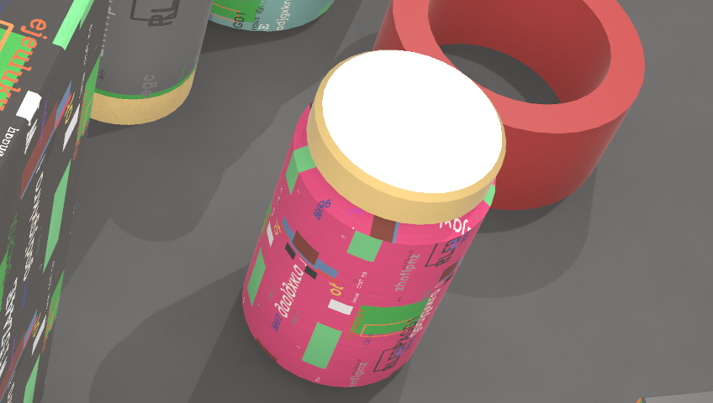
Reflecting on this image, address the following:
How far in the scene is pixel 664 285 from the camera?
58.7cm

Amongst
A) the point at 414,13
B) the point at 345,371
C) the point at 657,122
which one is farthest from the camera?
the point at 657,122

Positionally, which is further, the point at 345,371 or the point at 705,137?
the point at 705,137

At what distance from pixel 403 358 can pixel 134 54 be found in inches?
5.76

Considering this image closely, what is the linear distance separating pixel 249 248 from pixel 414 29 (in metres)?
0.107

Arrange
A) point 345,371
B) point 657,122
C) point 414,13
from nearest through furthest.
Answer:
1. point 345,371
2. point 414,13
3. point 657,122

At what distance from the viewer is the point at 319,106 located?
0.448m

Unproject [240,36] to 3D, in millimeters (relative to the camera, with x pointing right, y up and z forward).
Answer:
(-48, 68, 612)

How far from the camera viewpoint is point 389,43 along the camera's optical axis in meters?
0.575

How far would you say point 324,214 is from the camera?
0.451 m

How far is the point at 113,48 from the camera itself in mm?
535

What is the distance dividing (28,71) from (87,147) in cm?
25.8

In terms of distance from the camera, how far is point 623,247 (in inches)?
23.38

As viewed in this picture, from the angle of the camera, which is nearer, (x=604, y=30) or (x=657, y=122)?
(x=604, y=30)

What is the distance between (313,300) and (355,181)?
0.192 ft

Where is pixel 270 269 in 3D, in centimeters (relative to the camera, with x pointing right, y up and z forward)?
(-2.9, -2.3, 49.1)

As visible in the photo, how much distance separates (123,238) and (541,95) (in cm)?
20.0

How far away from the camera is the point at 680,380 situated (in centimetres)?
56.0

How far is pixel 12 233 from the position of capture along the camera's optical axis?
12.55 inches

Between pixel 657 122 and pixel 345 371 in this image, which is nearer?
pixel 345 371

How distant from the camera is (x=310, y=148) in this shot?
0.451 meters

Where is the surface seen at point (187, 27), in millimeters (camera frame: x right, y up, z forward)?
(-61, 63, 539)

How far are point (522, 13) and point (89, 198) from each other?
204mm
